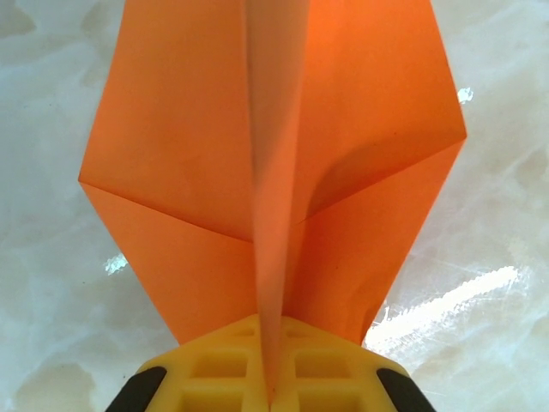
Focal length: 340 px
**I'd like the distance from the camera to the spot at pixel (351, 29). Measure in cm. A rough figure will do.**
Depth: 8 cm.

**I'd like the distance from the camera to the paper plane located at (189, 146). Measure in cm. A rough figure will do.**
Depth: 8 cm.

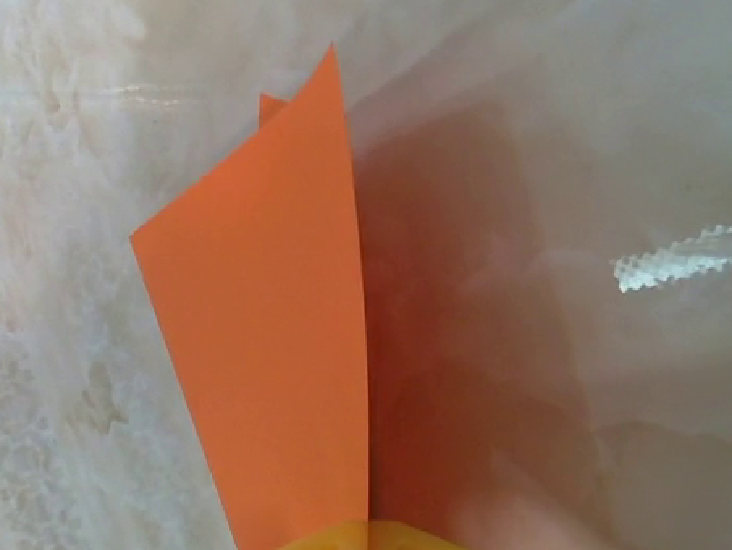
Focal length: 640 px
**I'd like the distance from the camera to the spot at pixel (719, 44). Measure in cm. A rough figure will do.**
Depth: 7 cm.

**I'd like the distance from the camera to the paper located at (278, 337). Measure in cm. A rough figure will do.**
Depth: 13 cm.

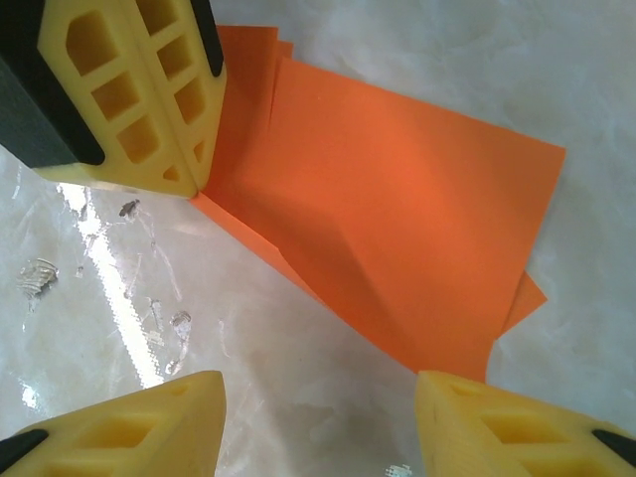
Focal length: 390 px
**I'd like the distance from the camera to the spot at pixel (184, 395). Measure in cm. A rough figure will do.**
Depth: 8 cm.

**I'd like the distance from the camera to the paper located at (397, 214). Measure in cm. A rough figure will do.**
Depth: 14 cm.

